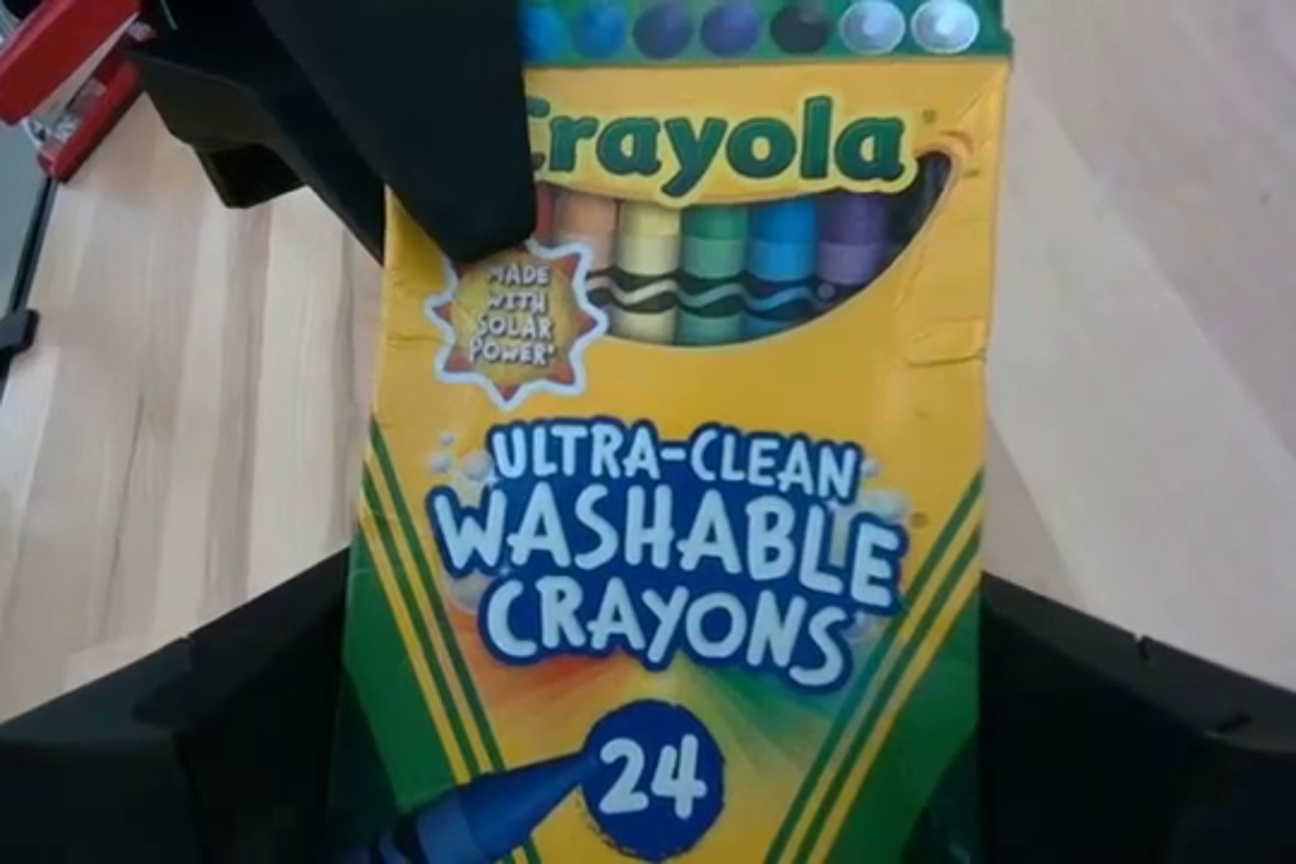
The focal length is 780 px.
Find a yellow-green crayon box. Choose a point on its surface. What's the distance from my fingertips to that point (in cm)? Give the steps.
Where the fingertips would meet: at (626, 568), depth ≈ 10.9 cm
Yellow-green crayon box: at (661, 634), depth ≈ 8.1 cm
Forward = object depth - fingertip depth = 8.1 - 10.9 = -2.8 cm
Right of the fingertips ≈ 0.1 cm
Down from the fingertips ≈ 0.2 cm
Distance = √(forward² + right² + down²) = √((-2.8)² + 0.1² + 0.2²) = 2.8 cm
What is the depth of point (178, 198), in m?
0.409
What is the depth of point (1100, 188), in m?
0.194
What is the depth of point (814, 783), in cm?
7.9
